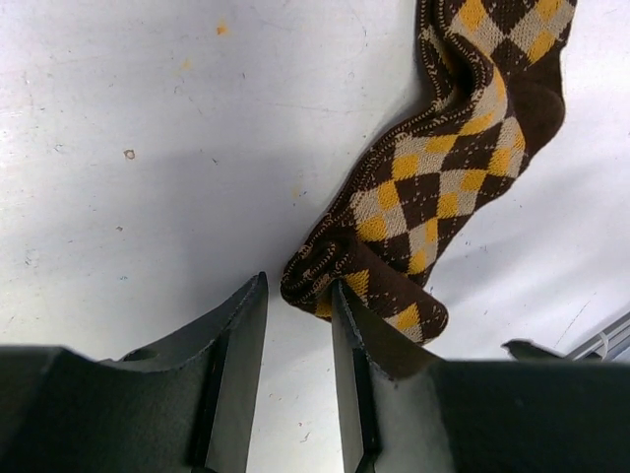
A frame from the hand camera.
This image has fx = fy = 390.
Prompt: depth of the surface at <600, 152> relative to the surface at <370, 75>, how much more
Report lengths in millimetres.
Response: 115mm

Prompt: When you look at this photo, can you tell me which of the two, the surface at <174, 198> or the surface at <102, 34>, is positioned farther away from the camera that took it?
Response: the surface at <174, 198>

Prompt: Seen from the camera, which is farther off, the surface at <519, 330> or the surface at <247, 35>?
Response: the surface at <519, 330>

Prompt: the depth at the surface at <186, 146> in millimetres?
Response: 114mm

Prompt: From the surface at <519, 330>, how far is the surface at <600, 152> in millimetres?
Response: 146mm

